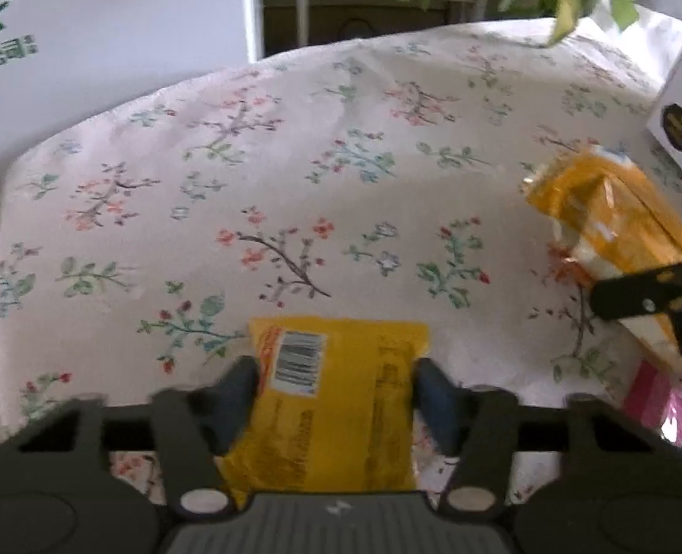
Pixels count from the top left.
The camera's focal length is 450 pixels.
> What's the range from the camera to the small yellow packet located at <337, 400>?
0.133 m.
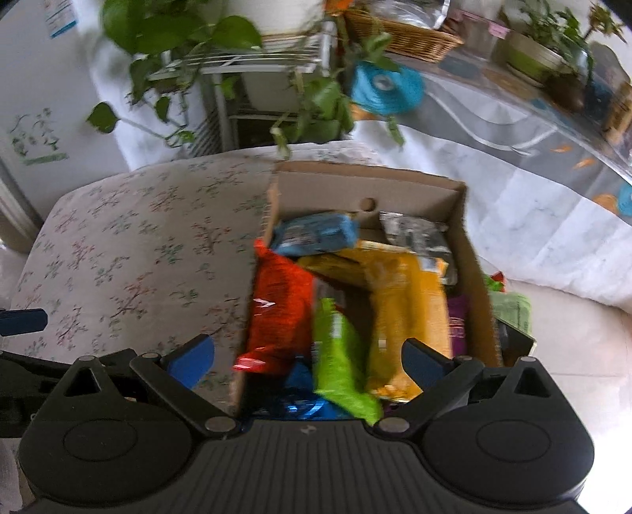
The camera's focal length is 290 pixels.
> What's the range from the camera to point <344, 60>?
0.347 m.
